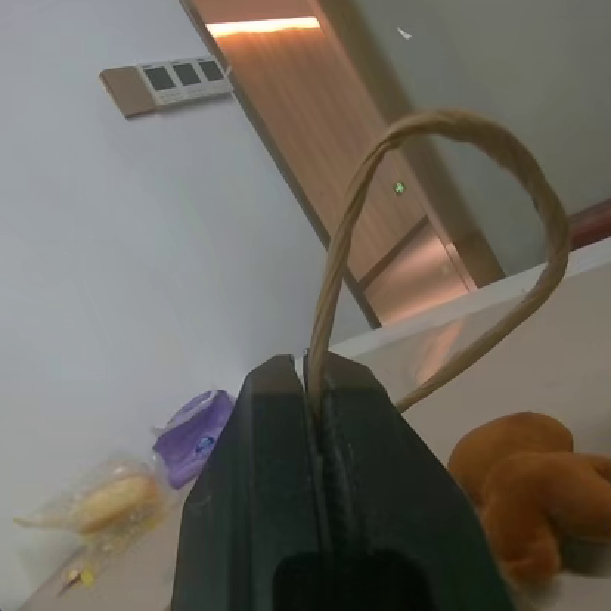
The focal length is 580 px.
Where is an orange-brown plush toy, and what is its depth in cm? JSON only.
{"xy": [539, 493], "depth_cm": 26.4}
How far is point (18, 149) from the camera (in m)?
0.824
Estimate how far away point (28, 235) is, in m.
0.808
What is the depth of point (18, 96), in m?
0.836
